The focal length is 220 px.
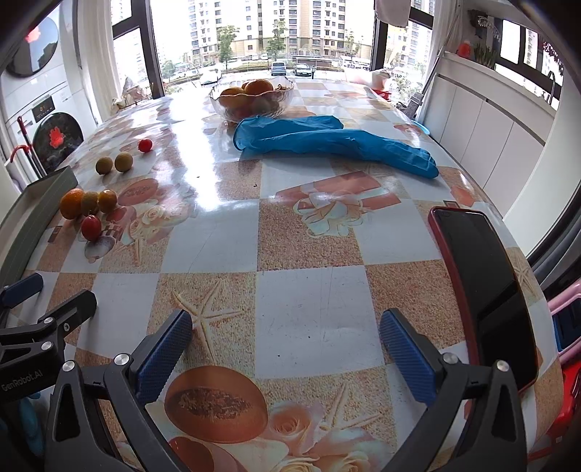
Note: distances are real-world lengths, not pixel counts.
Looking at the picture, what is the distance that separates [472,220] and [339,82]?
0.514 meters

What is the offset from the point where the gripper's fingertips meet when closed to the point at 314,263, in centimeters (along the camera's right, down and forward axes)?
(1.7, -2.7, 0.8)

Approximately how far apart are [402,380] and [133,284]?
0.577ft

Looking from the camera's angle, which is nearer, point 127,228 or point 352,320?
point 352,320

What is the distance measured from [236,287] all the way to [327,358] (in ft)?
0.214

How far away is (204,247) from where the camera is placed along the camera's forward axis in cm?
14.5

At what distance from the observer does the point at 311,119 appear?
242mm

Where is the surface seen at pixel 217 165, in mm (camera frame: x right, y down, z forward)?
(-68, -83, 207)

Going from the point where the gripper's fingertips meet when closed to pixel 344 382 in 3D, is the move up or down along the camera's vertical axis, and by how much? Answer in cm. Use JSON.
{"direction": "down", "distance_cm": 3.0}

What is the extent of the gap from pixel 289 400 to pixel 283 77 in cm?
39.4

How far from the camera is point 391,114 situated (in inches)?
12.30

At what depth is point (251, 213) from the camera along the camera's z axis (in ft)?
0.536

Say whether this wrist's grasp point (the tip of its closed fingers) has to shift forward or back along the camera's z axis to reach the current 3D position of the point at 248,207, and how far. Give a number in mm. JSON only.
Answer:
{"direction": "forward", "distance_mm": 38}

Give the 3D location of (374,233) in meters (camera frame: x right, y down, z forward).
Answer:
(0.064, -0.011, 0.151)

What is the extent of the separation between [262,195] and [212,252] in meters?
0.063

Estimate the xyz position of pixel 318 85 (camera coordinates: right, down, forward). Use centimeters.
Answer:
(8.1, -39.4, 42.9)

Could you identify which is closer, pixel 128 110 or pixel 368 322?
pixel 368 322

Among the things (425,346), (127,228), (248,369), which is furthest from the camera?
(127,228)

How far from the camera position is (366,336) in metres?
0.108

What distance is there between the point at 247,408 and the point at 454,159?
71.69 inches

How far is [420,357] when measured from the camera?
6.7 cm

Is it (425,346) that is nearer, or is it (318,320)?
(425,346)

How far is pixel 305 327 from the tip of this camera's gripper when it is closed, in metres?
0.020

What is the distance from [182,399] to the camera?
8.6cm

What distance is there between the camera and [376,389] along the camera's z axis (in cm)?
8.9

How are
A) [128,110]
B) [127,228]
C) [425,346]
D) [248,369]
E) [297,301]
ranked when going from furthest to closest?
[128,110] > [127,228] > [297,301] > [248,369] > [425,346]

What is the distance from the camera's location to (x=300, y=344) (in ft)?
0.351
